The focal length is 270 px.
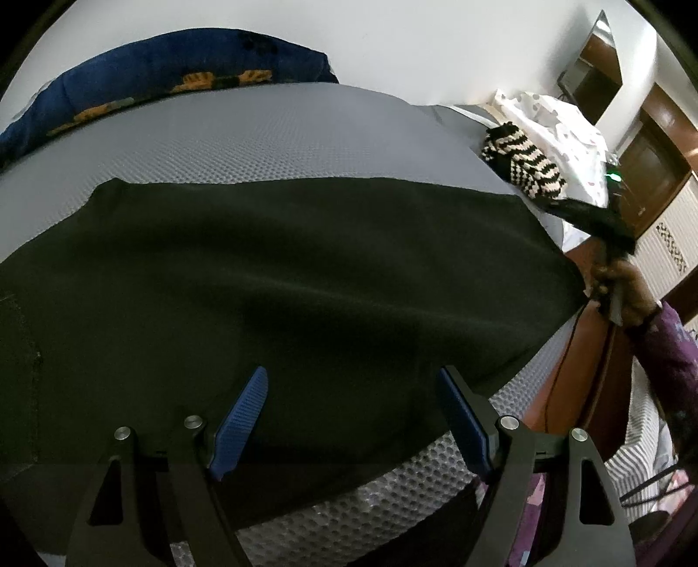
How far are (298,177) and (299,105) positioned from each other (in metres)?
0.201

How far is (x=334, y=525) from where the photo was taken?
0.318ft

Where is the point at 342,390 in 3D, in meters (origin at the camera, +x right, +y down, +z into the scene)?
(-0.004, 0.051, 0.138)

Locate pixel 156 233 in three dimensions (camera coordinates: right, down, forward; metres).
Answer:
(-0.132, -0.042, 0.146)

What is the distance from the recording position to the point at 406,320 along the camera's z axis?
0.542 ft

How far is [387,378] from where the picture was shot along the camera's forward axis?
0.148 m

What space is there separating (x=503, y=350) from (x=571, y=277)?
226 millimetres

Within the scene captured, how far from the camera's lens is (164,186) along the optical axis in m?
0.163

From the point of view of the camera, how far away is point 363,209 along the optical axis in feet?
0.724

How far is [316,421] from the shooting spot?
12.5cm

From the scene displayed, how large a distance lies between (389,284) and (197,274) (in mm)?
126

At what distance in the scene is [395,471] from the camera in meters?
0.121

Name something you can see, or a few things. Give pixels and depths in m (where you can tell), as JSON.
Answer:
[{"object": "white wall", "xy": [393, 39]}, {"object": "grey dimpled mattress", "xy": [244, 135], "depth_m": 0.241}]

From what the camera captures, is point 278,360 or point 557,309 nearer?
point 278,360

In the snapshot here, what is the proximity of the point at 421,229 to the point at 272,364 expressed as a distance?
0.560ft

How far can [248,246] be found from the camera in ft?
0.544

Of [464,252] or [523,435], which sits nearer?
[523,435]

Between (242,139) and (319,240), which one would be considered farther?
(242,139)
